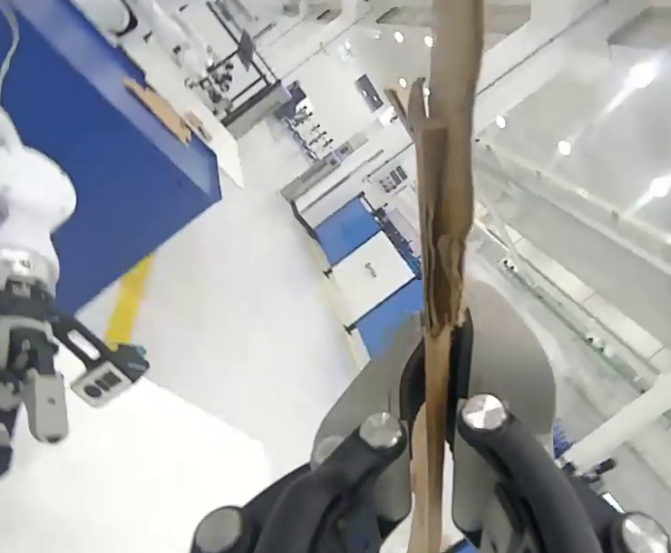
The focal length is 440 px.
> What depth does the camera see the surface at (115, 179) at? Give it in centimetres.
118.1 cm.
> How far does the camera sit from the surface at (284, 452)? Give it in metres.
2.400 m.
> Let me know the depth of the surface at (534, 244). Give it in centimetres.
606.3 cm.
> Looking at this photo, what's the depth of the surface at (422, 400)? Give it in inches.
4.0 in.
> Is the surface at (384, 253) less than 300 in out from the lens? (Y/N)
Y.
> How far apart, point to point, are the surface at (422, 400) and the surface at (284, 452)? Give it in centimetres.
249.2 cm.
